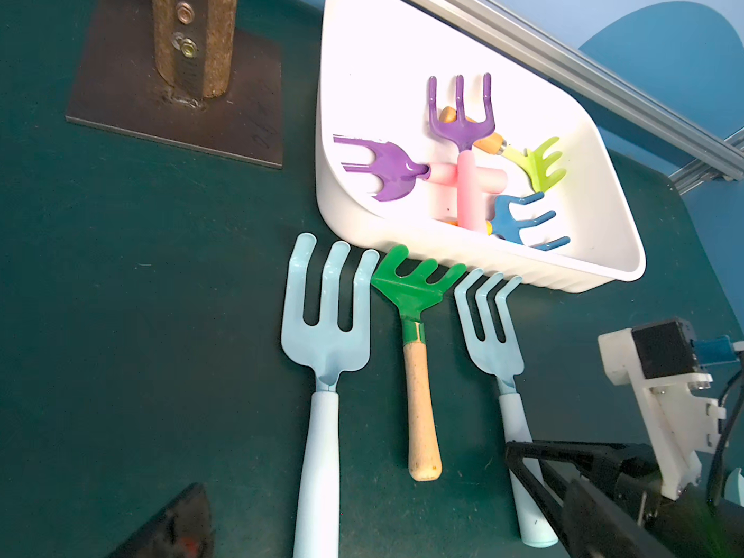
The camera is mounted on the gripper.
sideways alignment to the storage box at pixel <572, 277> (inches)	7.0 right
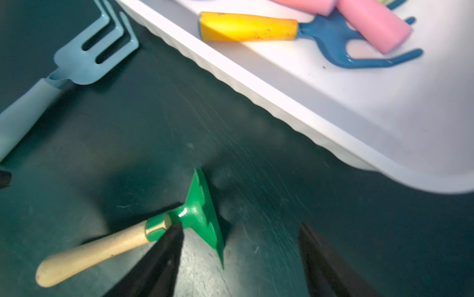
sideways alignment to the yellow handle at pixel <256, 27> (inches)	0.8 right
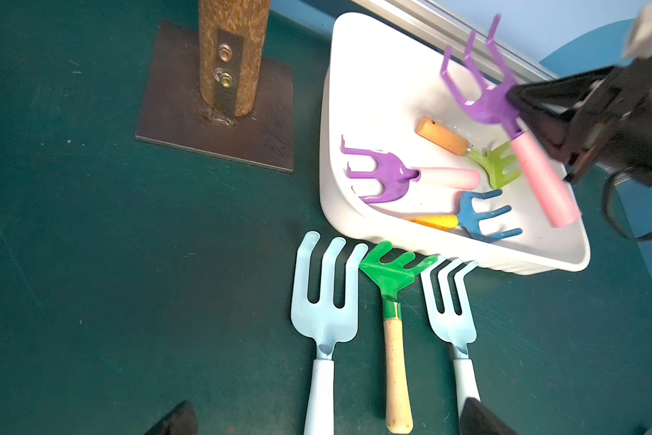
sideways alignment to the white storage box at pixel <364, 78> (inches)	1.8 right
